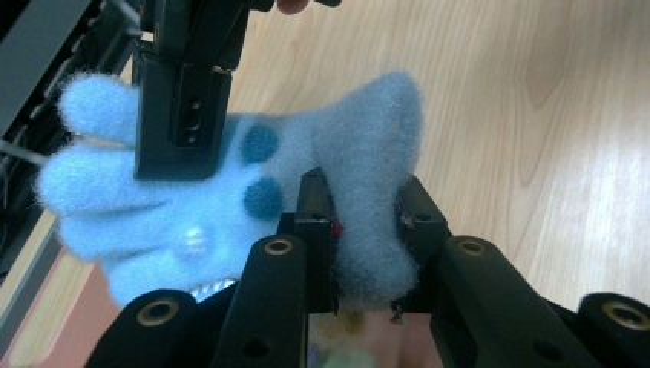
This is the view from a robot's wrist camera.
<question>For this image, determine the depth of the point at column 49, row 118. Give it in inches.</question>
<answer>61.8</answer>
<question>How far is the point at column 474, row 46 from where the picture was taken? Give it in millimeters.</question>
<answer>259</answer>
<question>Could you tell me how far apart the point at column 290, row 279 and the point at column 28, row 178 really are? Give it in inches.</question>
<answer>75.0</answer>
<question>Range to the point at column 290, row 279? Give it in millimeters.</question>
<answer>62</answer>
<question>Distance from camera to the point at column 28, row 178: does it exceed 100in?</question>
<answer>No.</answer>
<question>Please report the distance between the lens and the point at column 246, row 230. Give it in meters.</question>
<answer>0.123</answer>
